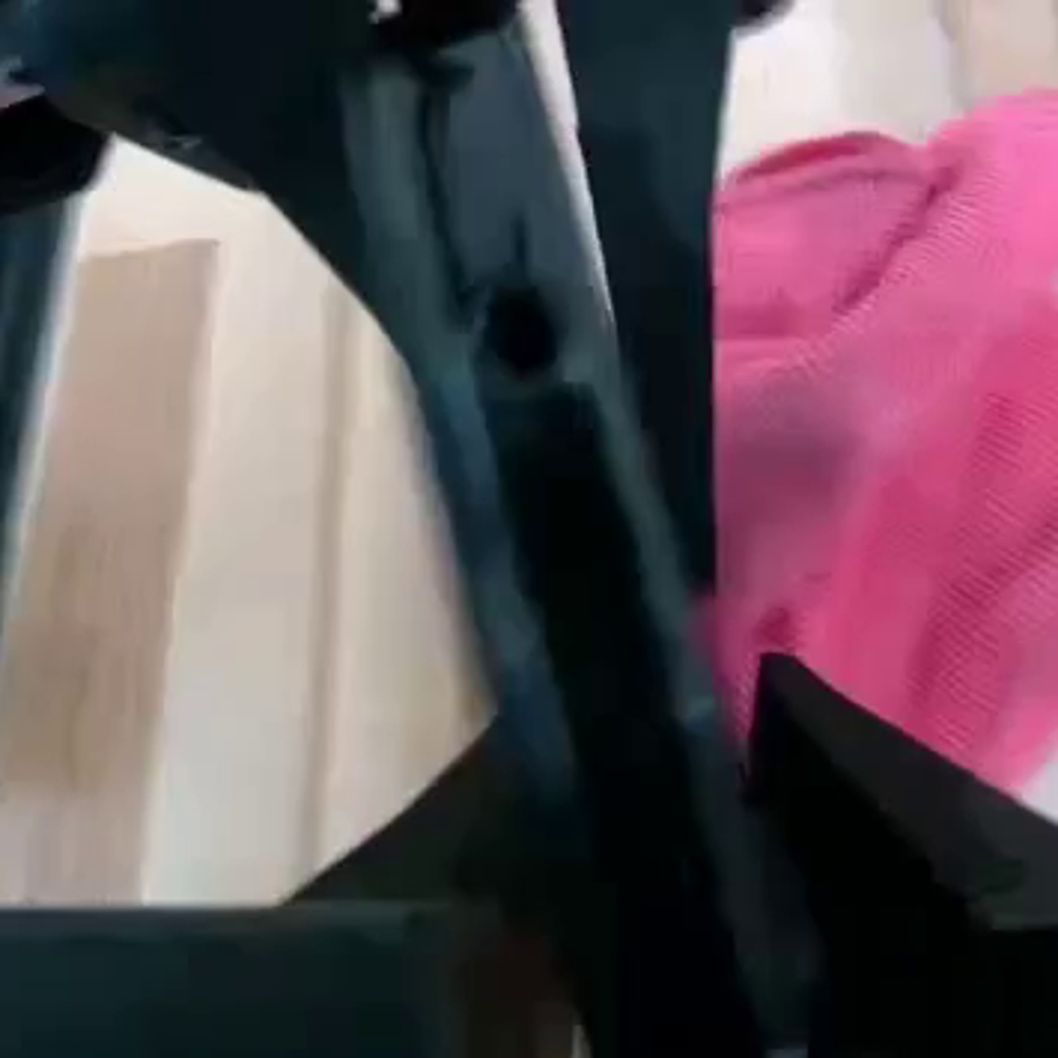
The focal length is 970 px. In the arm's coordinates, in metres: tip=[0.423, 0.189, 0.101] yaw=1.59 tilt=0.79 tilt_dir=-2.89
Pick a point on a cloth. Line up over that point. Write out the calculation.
Cloth: pixel (982, 475)
Spot straight below the gripper: (751, 820)
Offset right in the picture ~ 0.048 m
Offset up in the picture ~ 0.053 m
Picture right, in the arm's axes = (cos(yaw), sin(yaw)) = (cos(1.59), sin(1.59)) = (-0.019, 1.000)
Picture up, in the arm's axes = (-sin(yaw), cos(yaw)) = (-1.000, -0.019)
Move = offset right * picture right + offset up * picture up = 0.048 * (-0.019, 1.000) + 0.053 * (-1.000, -0.019) = (-0.054, 0.047) m
Target = tip + move = (0.423, 0.189) + (-0.054, 0.047) = (0.369, 0.236) m
Distance to move = sqrt((-0.054)**2 + 0.047**2) = 0.072 m
Lined up before moving (within 0.02 m)? 0.072 >= 0.02, so no
